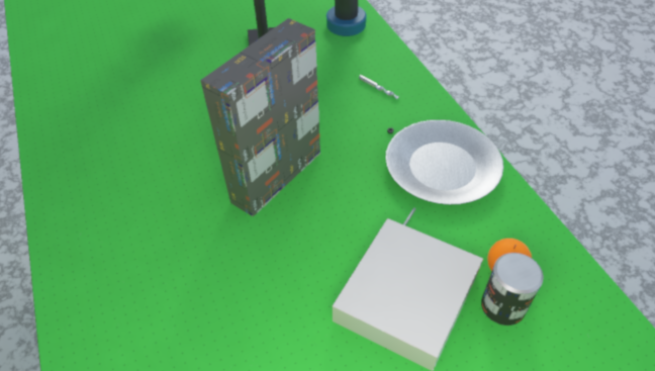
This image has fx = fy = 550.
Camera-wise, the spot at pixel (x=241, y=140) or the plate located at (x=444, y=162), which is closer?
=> the spot at pixel (x=241, y=140)
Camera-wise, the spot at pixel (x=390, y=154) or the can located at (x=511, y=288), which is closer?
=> the can located at (x=511, y=288)
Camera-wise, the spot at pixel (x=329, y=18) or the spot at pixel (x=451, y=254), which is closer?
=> the spot at pixel (x=451, y=254)
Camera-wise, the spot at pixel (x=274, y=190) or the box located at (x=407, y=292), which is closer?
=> the box located at (x=407, y=292)
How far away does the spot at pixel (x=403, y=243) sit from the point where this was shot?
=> 94.2 cm
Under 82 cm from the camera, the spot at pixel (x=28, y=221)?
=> no
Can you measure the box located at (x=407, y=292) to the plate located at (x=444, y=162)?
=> 35.4 cm
